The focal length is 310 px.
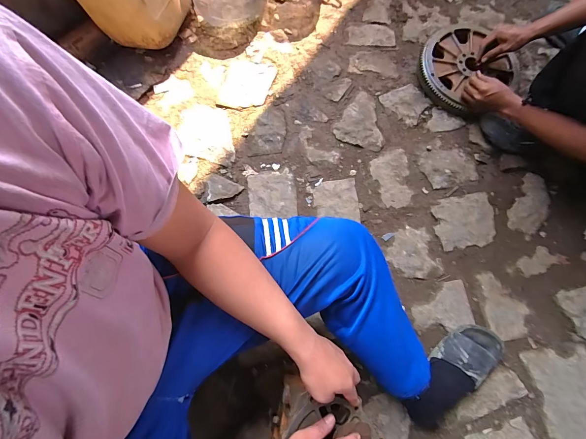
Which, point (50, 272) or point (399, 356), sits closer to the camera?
point (50, 272)

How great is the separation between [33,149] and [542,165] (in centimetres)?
114.2

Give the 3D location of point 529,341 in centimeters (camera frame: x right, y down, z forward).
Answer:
(61.8, 31.9, 80.0)

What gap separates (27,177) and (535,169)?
113.7cm

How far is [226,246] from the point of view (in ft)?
1.407

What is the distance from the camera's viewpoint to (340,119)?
0.962 m

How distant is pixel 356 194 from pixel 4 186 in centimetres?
82.1

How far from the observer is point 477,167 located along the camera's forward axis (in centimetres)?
93.8

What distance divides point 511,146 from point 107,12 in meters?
1.225

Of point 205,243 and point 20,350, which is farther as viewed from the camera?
point 205,243

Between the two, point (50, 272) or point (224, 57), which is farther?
point (224, 57)

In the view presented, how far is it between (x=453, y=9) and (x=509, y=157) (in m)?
0.564

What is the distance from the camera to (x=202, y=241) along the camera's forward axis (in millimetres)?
417

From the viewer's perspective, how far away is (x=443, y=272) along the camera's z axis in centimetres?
85.4

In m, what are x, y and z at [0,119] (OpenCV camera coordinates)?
(-0.164, -0.056, 0.172)

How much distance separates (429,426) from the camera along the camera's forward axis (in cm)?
75.5

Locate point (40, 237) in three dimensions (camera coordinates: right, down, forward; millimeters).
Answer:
(-168, 12, 204)

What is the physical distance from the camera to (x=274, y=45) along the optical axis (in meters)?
1.016

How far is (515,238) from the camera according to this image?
867 millimetres

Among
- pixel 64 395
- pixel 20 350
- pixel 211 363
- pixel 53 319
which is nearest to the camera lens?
pixel 20 350

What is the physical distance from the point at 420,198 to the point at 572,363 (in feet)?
1.831

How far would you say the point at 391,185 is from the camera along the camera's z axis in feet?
3.019

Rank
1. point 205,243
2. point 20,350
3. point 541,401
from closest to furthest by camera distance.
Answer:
point 20,350, point 205,243, point 541,401
